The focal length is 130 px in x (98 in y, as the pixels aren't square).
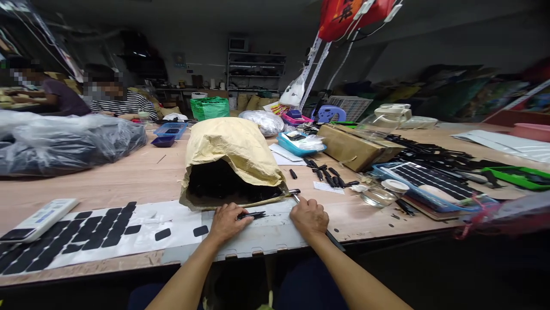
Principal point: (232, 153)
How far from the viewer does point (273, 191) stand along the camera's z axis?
1.613 feet

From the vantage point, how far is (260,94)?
3751 mm

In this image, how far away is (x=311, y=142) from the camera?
0.754 metres

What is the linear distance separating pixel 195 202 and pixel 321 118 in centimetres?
192.9

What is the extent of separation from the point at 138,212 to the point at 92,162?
475mm

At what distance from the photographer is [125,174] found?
604mm

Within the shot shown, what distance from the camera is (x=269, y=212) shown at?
1.435 feet

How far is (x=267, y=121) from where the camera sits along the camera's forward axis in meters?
0.936

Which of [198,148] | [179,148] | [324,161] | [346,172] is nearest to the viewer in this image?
[198,148]

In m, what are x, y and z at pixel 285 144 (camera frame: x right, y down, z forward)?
(0.331, -0.077, 0.829)

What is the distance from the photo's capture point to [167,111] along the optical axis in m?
2.862

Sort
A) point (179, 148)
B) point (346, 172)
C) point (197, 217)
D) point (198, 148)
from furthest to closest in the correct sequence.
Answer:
point (179, 148) > point (346, 172) > point (197, 217) > point (198, 148)

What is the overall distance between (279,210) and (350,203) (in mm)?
282

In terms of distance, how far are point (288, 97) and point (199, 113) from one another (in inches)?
32.60

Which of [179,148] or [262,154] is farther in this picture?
[179,148]

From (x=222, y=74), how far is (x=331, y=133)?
4.228 meters

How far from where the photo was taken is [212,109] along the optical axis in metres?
1.246

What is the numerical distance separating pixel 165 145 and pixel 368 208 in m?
1.044

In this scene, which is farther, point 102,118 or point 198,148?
point 102,118

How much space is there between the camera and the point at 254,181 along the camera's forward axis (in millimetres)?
446

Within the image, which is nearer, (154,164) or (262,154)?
(262,154)

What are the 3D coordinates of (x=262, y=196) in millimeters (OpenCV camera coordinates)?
(110, 199, 479)

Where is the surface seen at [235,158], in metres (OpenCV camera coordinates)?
(0.012, 0.020, 0.431)
